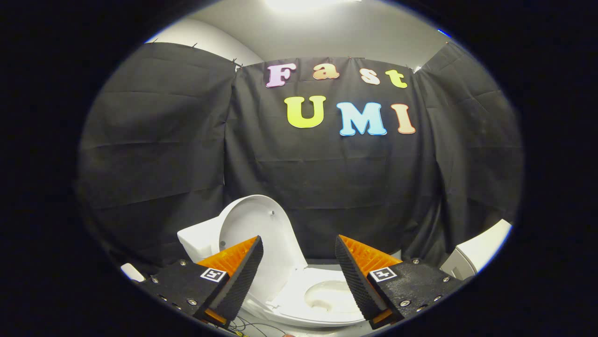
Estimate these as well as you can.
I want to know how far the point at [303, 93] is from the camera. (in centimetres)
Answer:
108.9 centimetres.
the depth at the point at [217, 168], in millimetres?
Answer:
1038 millimetres.
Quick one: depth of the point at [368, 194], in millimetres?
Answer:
1026 millimetres.
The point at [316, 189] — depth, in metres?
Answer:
1.076 metres.
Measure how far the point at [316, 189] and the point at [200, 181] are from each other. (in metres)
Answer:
0.853 metres.
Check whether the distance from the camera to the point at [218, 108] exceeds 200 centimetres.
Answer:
No.
